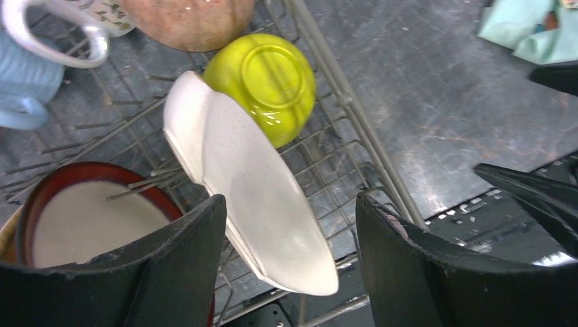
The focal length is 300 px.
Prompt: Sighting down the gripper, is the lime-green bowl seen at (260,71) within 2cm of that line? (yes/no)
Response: no

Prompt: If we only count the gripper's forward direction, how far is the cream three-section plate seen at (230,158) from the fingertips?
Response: 2.9cm

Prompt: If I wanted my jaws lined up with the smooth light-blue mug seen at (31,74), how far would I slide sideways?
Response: left: 26.1cm

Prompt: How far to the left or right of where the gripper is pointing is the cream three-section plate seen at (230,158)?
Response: left: 3.4cm

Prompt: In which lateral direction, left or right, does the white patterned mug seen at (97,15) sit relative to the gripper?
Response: left

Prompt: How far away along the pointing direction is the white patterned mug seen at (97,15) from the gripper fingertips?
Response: 20.3cm

